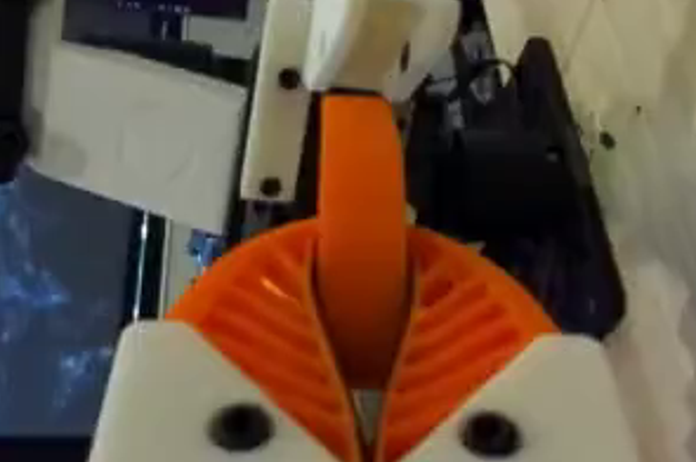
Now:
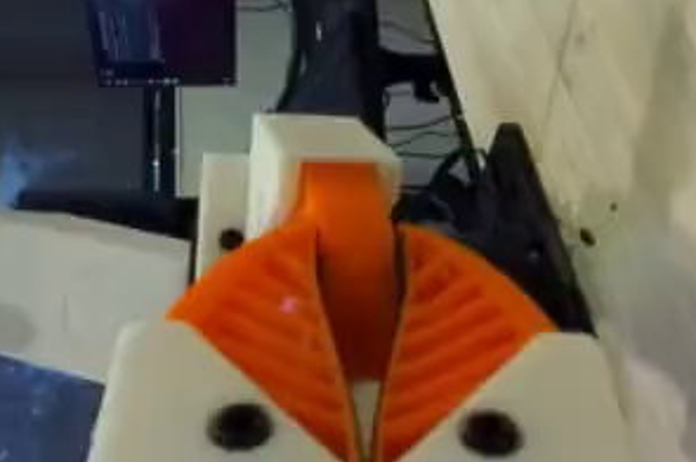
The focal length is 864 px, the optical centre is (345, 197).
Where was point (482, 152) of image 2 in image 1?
[508, 64]
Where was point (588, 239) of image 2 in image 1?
[608, 142]
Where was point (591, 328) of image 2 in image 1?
[600, 230]
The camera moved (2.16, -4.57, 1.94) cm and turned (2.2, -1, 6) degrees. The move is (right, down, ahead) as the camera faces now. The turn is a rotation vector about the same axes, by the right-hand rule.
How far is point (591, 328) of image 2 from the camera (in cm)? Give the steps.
Match in image 1: (600, 230)
Lens distortion: small
Without the rotation = (600, 230) rotated by (-2.2, 1, -6) degrees = (621, 236)
Parallax in y = 236 - 328 = -92 px
Pixels from centre = 236 - 197 = 39 px
Depth = (focal length * move down - pixels from centre * move ahead) / parallax = (864 * (-4.57) - 39 * 1.94) / (-92) = (-3948.48 - 75.66) / (-92) = -4024.14 / (-92) = 43.7 cm
